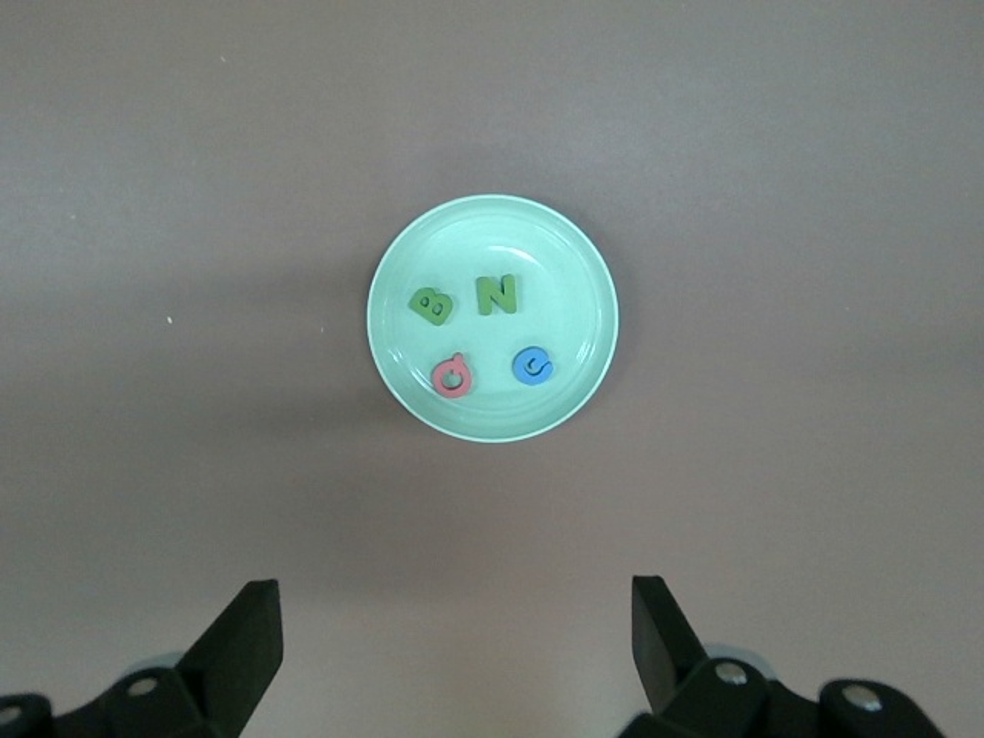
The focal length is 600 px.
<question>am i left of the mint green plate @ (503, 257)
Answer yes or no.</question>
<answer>yes</answer>
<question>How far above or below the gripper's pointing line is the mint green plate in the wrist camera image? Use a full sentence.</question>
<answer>In the wrist view, the vertical jog that puts the tool tip in line with the mint green plate is 11.4 cm up.</answer>
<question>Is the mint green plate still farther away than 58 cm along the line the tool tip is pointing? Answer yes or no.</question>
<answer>no</answer>
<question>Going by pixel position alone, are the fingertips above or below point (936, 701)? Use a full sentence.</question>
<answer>In the camera image, the fingertips are above point (936, 701).</answer>
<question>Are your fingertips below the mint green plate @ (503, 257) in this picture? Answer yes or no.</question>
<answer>Yes.</answer>
